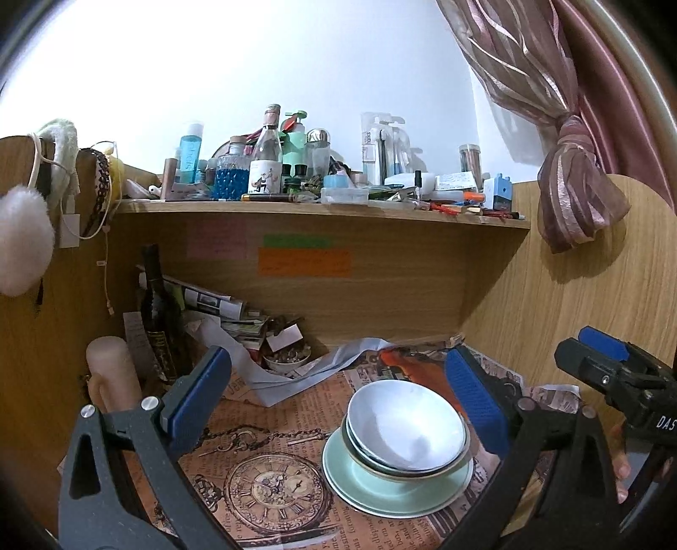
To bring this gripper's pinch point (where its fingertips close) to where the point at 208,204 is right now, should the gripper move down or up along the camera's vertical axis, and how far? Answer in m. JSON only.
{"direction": "up", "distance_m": 0.129}

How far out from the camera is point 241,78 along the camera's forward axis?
47.6 centimetres

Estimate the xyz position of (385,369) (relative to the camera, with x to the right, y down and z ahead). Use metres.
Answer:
(0.109, 0.220, 0.558)

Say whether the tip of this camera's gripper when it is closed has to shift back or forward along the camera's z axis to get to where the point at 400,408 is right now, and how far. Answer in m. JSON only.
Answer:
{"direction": "forward", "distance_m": 0.178}

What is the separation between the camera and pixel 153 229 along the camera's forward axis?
0.486m

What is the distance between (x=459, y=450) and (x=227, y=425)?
33.9 cm

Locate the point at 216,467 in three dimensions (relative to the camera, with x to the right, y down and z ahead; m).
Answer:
(-0.159, 0.257, 0.243)

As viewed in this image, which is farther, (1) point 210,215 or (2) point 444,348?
(2) point 444,348

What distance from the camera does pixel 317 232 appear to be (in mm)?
567

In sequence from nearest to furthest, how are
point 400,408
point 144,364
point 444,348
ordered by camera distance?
point 400,408 → point 144,364 → point 444,348

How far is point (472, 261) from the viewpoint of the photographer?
0.607 meters

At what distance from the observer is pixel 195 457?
25.0 cm

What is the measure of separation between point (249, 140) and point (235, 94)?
0.546ft

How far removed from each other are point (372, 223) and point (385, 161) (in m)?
0.143

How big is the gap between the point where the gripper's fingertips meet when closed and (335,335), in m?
0.498

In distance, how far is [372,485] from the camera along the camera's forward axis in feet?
0.753

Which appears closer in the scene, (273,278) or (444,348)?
(273,278)

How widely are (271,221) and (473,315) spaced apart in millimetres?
543

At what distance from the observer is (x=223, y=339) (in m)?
0.432

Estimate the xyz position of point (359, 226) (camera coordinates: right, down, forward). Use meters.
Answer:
(0.049, -0.105, 0.577)

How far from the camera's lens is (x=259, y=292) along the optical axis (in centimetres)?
57.1

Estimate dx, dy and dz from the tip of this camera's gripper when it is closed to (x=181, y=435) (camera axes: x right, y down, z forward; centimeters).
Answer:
(-4.8, 1.6, -7.3)

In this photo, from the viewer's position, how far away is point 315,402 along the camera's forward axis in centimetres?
43.2

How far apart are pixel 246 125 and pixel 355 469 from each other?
0.677 metres

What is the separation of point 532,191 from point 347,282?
45.5cm

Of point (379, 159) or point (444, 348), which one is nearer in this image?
point (379, 159)

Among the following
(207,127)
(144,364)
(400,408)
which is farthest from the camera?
(207,127)
